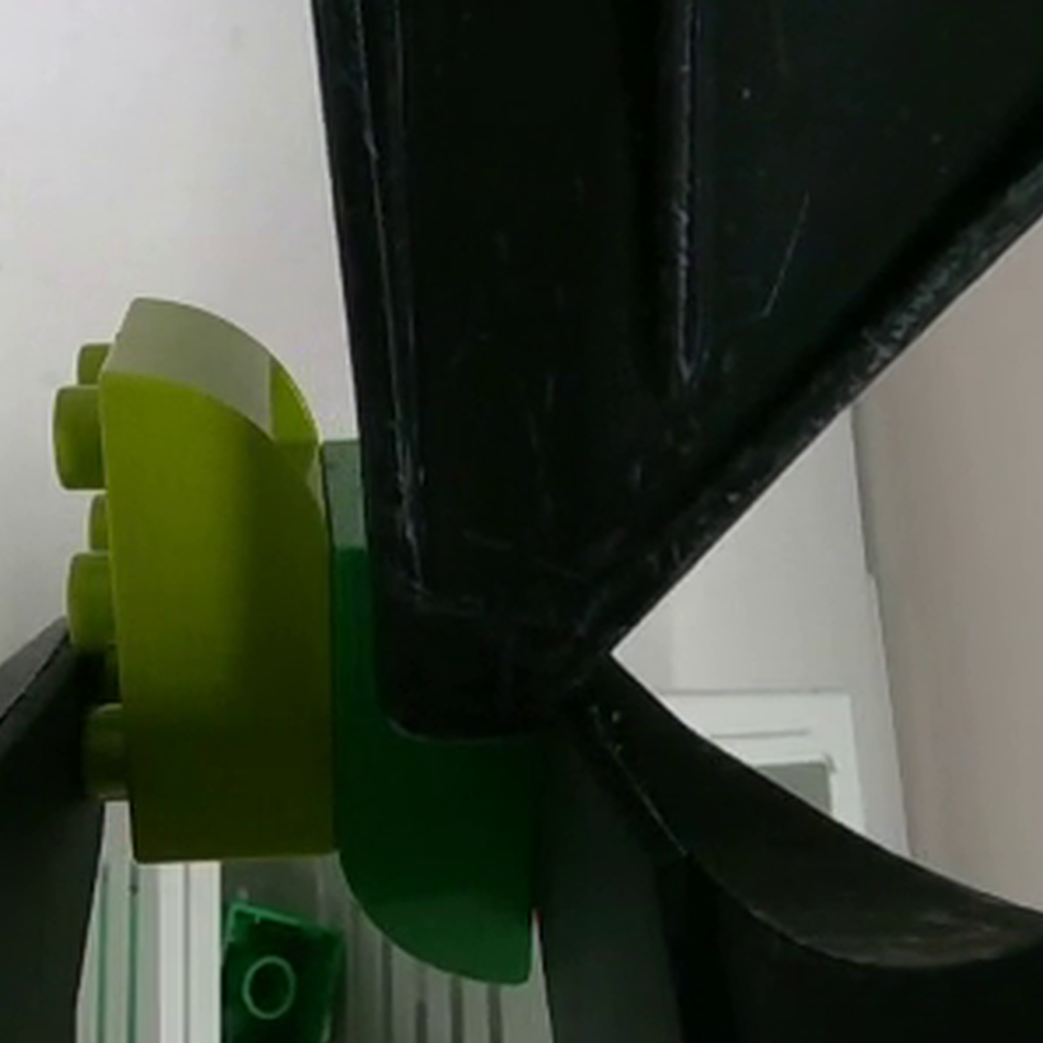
Q: If you were aiming the camera, would you swing it left or right to put the green lego at [278, 964] dead centre?
A: Left
Q: Suppose the image is cut in two down the middle and only the left piece is saved. Is the green lego at [278, 964] in the saved piece?
A: Yes
Q: If the yellow-green lego at [201, 579] gets picked up only if it is not farther from the camera than the green lego at [278, 964], does the yellow-green lego at [201, 579] get picked up?
A: Yes
